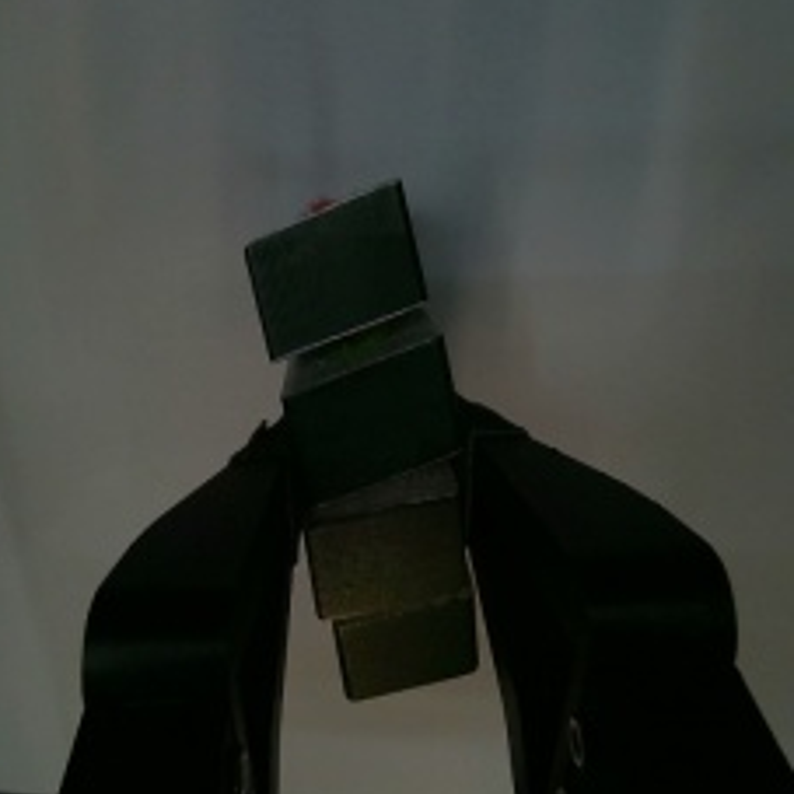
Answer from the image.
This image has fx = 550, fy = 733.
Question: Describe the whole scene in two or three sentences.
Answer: A dimly lit stack of block-like objects stands between the two black jaws of a gripper. The upper blocks look dark green and the lower ones look brownish or olive. The background is a plain, pale greyish surface, and a small bit of red peeks out beside the block at the far end.

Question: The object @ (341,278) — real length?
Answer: 3.4 cm

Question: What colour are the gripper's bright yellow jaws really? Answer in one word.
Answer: Black

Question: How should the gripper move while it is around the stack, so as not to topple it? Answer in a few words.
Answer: Slowly and gently

